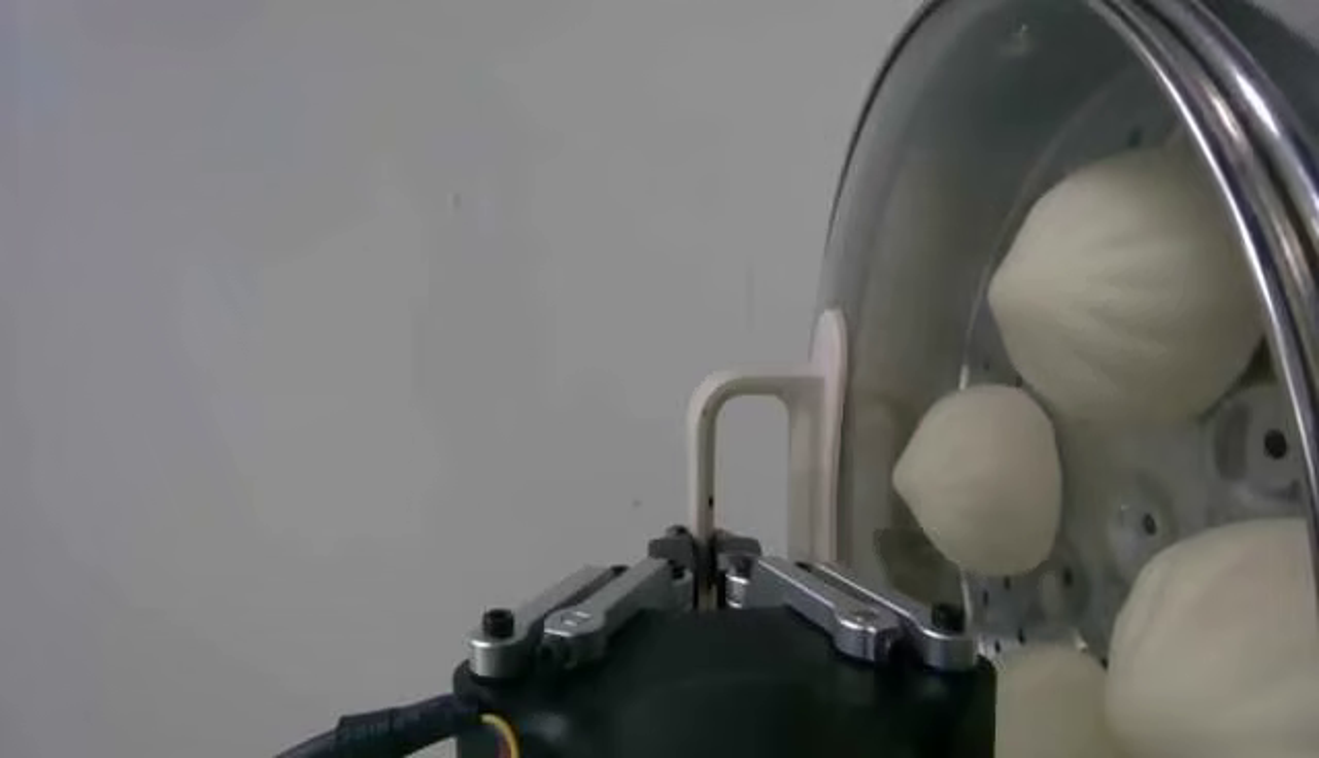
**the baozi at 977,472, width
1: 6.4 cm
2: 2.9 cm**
1: 6.4 cm

